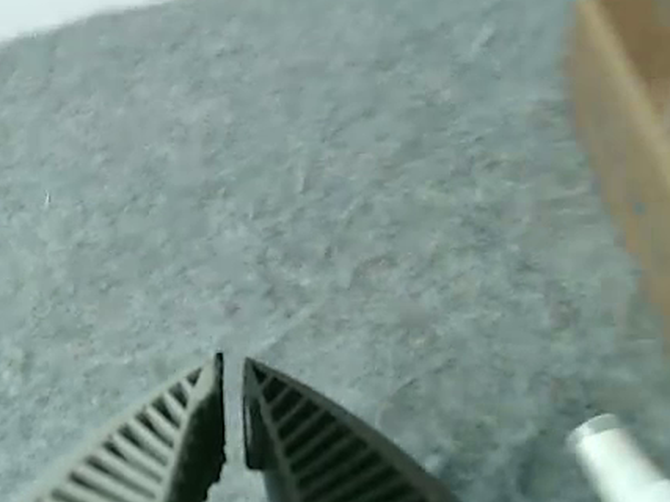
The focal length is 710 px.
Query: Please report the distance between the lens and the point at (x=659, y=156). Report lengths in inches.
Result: 10.9 inches
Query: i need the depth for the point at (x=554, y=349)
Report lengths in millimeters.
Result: 281 millimeters
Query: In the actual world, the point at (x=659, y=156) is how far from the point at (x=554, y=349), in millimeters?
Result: 83 millimeters
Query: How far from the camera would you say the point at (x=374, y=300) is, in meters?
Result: 0.307 meters
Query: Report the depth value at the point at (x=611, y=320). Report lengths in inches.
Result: 11.2 inches
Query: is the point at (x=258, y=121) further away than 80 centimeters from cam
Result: no
